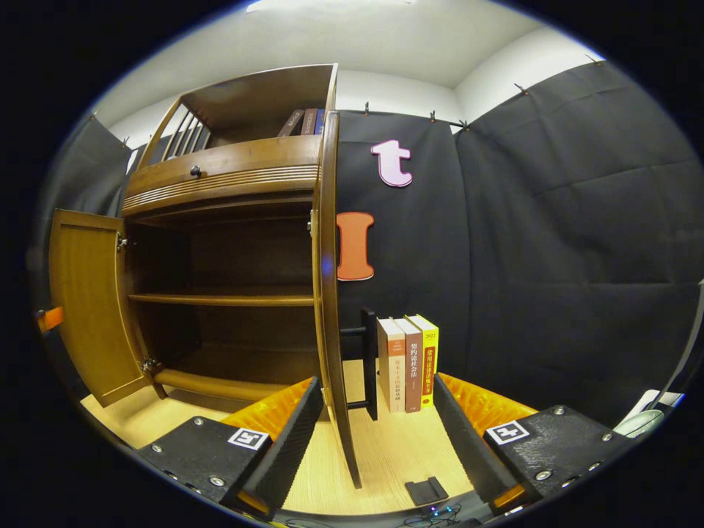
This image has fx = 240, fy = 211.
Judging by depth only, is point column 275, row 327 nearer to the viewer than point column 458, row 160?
yes
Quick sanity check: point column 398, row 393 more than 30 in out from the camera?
no
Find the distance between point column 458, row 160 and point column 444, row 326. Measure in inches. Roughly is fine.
approx. 38 in
